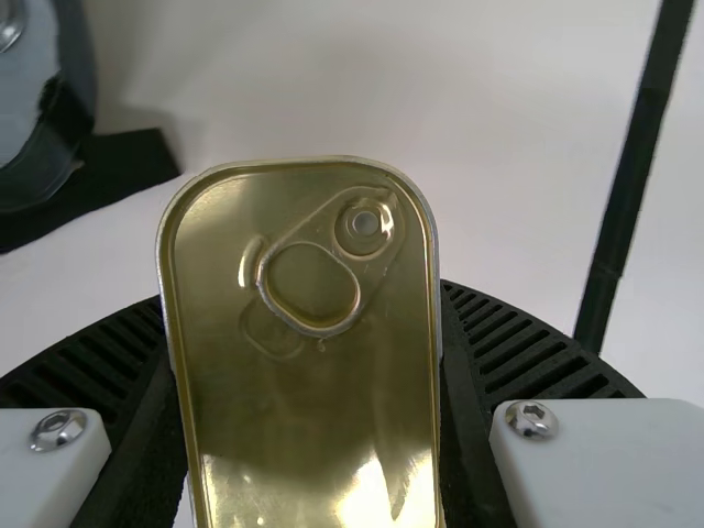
Prompt: Work out how far the desk at 462,144 is from the camera's viewpoint. Give it in cm. Reply in plain English.
Response: From the viewpoint of this photo, the desk at 462,144 is 23.9 cm away.

Prompt: What's the range from the camera to the point at 95,125? Give it in cm. Reply in plain English.
Response: The point at 95,125 is at a depth of 23.4 cm.

Prompt: Is the point at 19,161 farther from the camera than the point at 373,333, or is it the other way around? Reply in plain English.
Response: Of the point at 19,161 and the point at 373,333, the one sitting further away is the point at 19,161.

Prompt: Range to the point at 153,389? Give it in cm. Reply in plain English.
Response: In camera coordinates, the point at 153,389 has a depth of 7.9 cm.

Prompt: From this vantage point, how far off is the point at 39,231? Give it in cm. Reply in plain English.
Response: Seen from the camera, the point at 39,231 lies at a depth of 23.4 cm.

Prompt: I want to know how far the point at 650,339 is from the camera. Give it in cm. Reply in plain English.
Response: Seen from the camera, the point at 650,339 lies at a depth of 24.3 cm.

